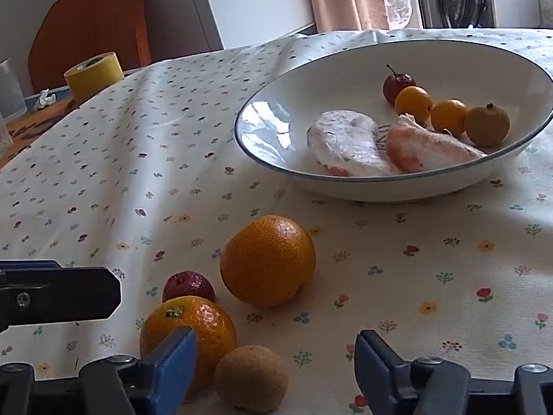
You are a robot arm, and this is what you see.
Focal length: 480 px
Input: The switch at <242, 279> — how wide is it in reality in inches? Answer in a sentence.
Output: I can't tell, because I don't see any switch.
Input: For this image, determine the depth of the brown round fruit at <251, 377>. Answer in inches. Tell me briefly.
Output: Around 6.6 inches.
